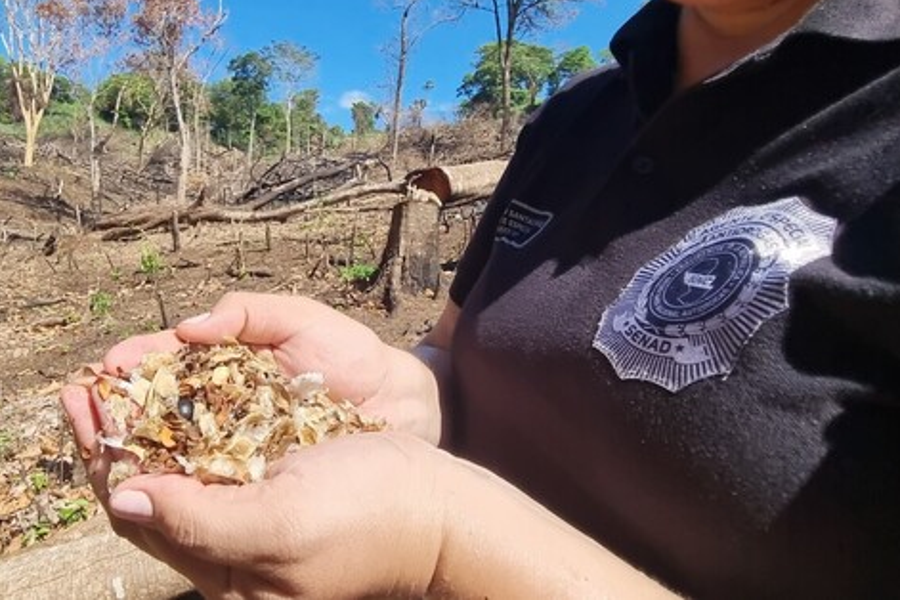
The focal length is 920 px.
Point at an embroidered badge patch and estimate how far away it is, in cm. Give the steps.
Location: (711, 293)
Endpoints: (614, 367), (816, 213)
Span in the image = sqrt((816 - 614)**2 + (367 - 213)**2) = 254 px
Physical span ~ 9.0 cm
Distance from the camera = focal length * physical span / span in the image = 920 * 9.0 / 254 = 32.6 cm
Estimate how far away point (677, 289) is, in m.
0.335
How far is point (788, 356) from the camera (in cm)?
30.3
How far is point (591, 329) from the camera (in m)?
0.359
